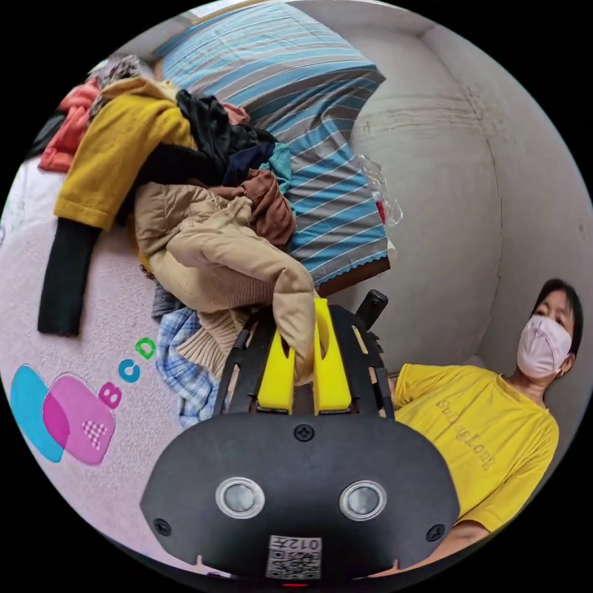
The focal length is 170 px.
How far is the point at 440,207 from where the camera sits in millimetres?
1137

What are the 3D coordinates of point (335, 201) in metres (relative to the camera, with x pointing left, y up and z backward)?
(-0.172, 0.467, -0.722)

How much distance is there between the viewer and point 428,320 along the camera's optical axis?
69.58 inches

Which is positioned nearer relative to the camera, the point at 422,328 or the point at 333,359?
the point at 333,359

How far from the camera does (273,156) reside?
569 millimetres

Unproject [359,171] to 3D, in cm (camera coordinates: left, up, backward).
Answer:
(-28.1, 60.0, -63.8)

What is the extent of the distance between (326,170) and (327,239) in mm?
339

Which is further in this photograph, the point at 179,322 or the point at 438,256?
the point at 438,256

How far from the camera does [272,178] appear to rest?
552 millimetres

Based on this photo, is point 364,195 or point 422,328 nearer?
point 364,195

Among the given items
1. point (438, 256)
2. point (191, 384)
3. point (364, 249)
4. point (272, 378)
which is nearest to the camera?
point (272, 378)

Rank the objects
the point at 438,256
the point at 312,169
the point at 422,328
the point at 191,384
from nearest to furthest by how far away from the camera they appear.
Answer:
the point at 191,384 → the point at 312,169 → the point at 438,256 → the point at 422,328

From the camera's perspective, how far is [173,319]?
0.943ft

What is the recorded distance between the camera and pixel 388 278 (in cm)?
155.4

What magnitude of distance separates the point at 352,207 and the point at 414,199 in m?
0.968

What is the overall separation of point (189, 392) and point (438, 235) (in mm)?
2010

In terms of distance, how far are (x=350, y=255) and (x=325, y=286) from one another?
23.3 centimetres

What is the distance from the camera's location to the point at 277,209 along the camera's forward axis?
59.8cm

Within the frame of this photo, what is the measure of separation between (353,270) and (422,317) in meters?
1.468

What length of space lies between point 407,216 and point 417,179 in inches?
13.95

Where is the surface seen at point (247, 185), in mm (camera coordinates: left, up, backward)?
(176, 399, -504)

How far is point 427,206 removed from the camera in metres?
1.157

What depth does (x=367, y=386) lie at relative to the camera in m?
0.067
